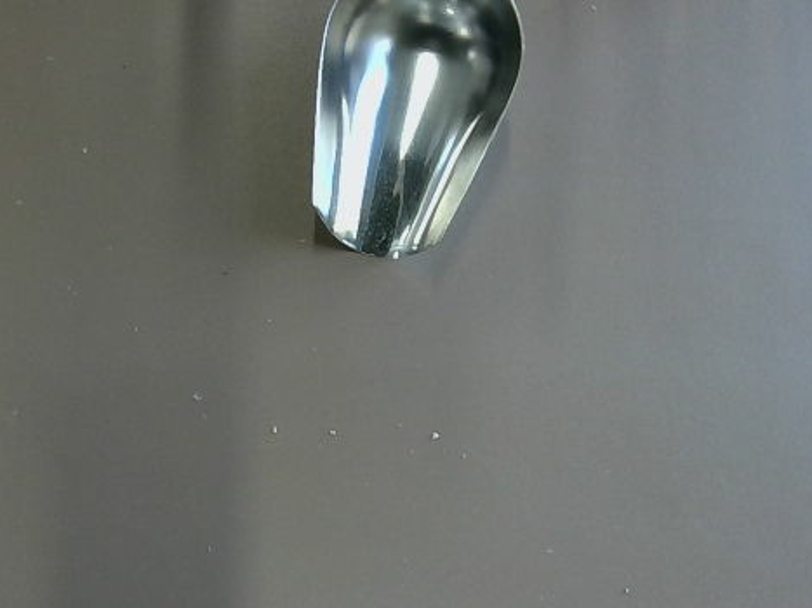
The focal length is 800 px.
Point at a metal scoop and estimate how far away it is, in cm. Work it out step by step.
Pixel: (421, 33)
Edges: (321, 71), (511, 86)
Span in the image = √((511 - 321)² + (86 - 71)²) = 191 px
True span ≈ 9.3 cm
Depth = focal length · true span / span in the image = 800 · 9.3 / 191 = 39.0 cm
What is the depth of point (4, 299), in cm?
40.3
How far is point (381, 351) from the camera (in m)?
0.407
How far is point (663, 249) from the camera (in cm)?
41.7
